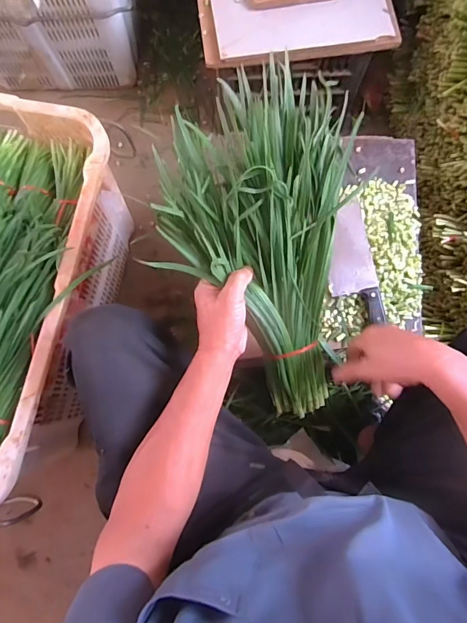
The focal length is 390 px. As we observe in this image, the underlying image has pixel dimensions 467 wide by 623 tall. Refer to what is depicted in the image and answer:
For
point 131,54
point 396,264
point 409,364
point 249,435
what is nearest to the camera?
point 409,364

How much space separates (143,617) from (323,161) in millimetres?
487

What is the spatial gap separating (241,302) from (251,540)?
0.845 feet

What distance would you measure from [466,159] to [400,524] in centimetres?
70.4

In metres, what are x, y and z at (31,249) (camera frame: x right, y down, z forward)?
(-0.320, -0.098, 0.625)

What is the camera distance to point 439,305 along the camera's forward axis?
788 millimetres

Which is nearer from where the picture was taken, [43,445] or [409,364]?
[409,364]

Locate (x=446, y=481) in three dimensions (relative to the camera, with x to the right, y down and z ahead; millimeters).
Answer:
(274, 219, 508)

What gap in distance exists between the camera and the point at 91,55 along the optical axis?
952mm

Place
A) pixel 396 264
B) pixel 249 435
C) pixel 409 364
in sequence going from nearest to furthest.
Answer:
pixel 409 364 → pixel 249 435 → pixel 396 264

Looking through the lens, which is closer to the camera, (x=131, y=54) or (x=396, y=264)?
(x=396, y=264)

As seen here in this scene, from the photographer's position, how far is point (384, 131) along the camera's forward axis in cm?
107.0

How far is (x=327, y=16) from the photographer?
0.756 metres

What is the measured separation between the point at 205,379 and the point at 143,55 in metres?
0.986

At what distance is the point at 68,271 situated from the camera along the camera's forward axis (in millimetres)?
624

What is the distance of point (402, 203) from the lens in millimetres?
721

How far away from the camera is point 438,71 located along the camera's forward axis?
31.84 inches

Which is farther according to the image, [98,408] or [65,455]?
[65,455]

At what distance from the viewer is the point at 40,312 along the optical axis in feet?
2.021

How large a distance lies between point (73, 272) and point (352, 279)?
463 millimetres

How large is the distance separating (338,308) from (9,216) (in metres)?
0.561

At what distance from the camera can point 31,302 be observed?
61.4 cm

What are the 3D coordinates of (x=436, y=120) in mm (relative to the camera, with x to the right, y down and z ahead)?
(435, -410, 846)
